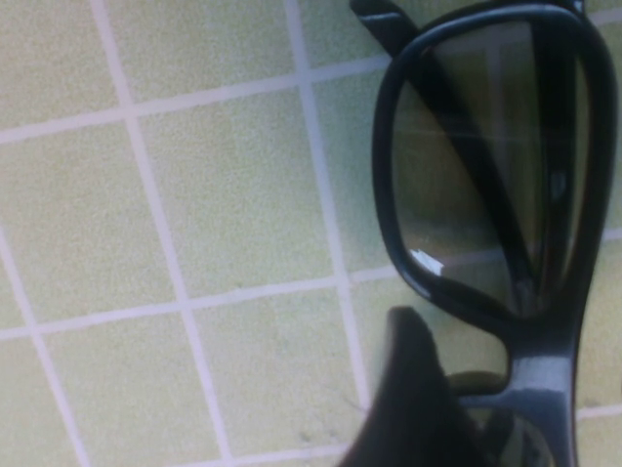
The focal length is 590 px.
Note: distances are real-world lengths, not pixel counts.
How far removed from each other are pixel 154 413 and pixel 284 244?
0.062 metres

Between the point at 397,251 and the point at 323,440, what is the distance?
6.0 centimetres

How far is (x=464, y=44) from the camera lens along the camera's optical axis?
5.39 inches

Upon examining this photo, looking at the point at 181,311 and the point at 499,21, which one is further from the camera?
the point at 181,311

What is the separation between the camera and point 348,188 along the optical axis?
147mm

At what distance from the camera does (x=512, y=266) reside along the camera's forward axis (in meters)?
0.150

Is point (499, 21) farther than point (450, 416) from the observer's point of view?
Yes

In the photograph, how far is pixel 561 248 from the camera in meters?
0.146

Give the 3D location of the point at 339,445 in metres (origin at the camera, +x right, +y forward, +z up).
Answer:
(0.008, 0.167, -0.060)

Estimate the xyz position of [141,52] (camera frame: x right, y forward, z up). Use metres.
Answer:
(-0.039, 0.138, 0.042)

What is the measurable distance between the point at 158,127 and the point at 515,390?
0.109m

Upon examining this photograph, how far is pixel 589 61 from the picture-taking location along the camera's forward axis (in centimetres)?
13.6

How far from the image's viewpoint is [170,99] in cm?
14.1

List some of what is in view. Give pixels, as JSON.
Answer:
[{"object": "glasses", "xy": [506, 215]}]

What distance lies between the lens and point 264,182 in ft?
0.481

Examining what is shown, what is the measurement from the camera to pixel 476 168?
145 millimetres

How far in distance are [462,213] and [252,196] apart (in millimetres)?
52
